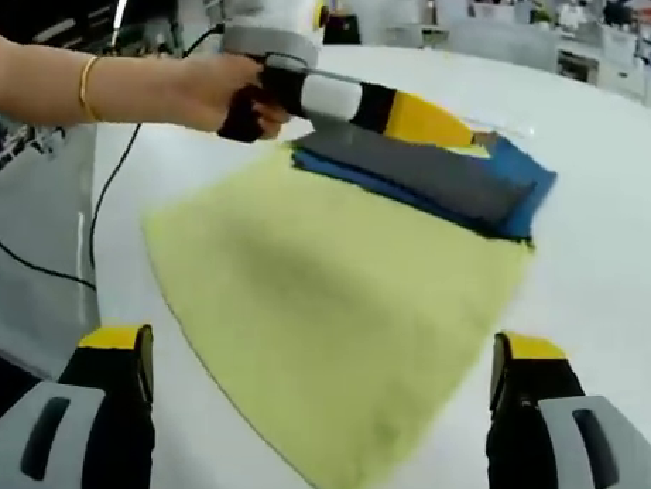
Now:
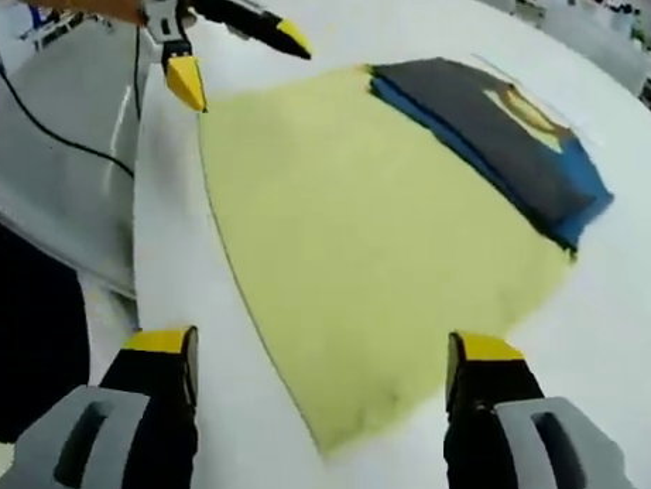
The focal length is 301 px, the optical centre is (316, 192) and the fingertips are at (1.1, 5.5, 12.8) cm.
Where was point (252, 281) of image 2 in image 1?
[222, 367]
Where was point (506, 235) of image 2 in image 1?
[455, 251]
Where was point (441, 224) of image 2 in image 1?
[386, 265]
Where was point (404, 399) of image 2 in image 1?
[403, 431]
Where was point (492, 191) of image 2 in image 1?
[430, 218]
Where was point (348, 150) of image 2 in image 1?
[282, 226]
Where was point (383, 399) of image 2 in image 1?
[375, 440]
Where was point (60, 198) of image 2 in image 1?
[32, 321]
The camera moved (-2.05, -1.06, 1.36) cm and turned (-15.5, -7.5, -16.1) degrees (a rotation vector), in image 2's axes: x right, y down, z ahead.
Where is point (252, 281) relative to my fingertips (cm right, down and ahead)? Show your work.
Same point in image 1: (222, 367)
Lens distortion: too large to triangulate
Depth by eye ≈ 19.0 cm
Right of the camera ≈ -4.2 cm
Down from the camera ≈ 6.0 cm
Offset = (right, down, depth) − fingertips = (-4.2, 6.0, 19.0) − (1.1, 5.5, 12.8) = (-5.3, 0.5, 6.2) cm
Between the fingers? no
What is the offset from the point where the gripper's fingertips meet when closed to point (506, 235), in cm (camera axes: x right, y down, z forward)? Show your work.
Same point in image 1: (455, 251)
Lens distortion: too large to triangulate
Depth by eye ≈ 20.7 cm
Right of the camera ≈ 15.4 cm
Down from the camera ≈ 3.5 cm
Offset = (right, down, depth) − fingertips = (15.4, 3.5, 20.7) − (1.1, 5.5, 12.8) = (14.3, -2.0, 7.9) cm
Between the fingers? no
